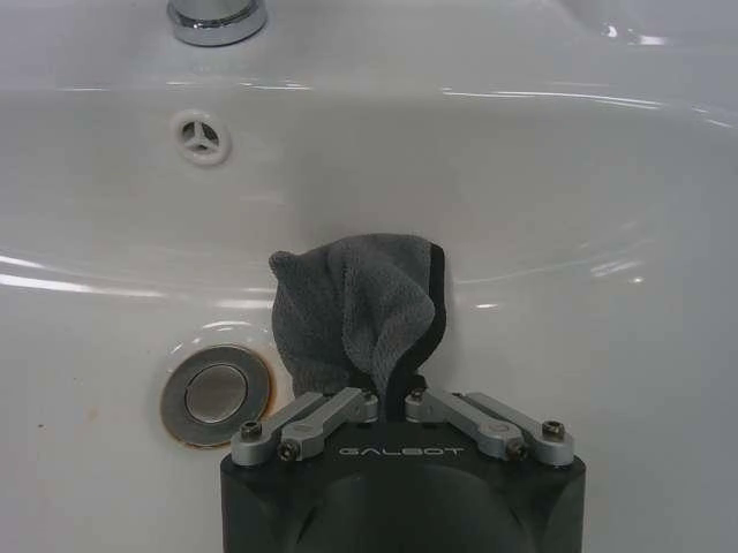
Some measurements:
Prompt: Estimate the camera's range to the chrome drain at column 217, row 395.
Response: Somewhere near 9.7 inches.

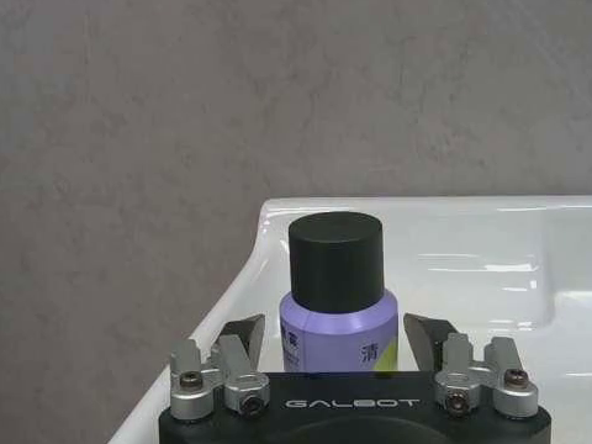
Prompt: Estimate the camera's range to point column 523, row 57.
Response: Somewhere near 13.2 inches.

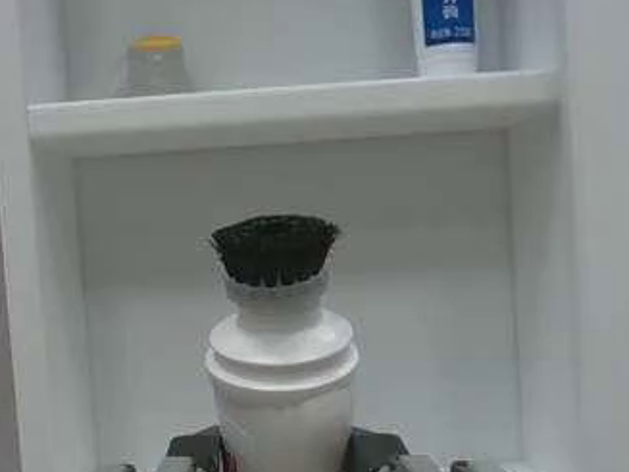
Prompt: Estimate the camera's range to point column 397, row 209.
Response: Somewhere near 18.7 inches.

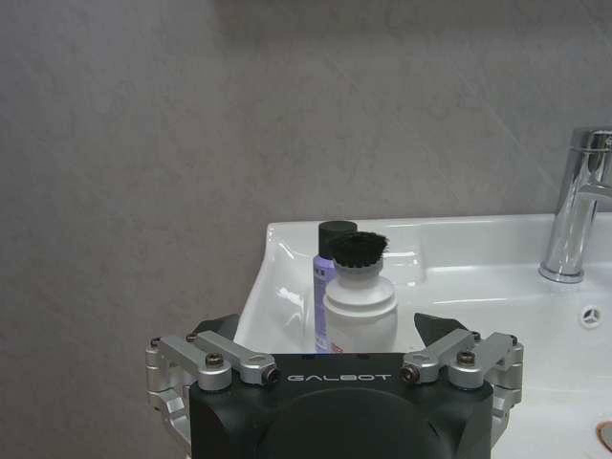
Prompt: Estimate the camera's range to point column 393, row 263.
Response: Somewhere near 19.6 inches.

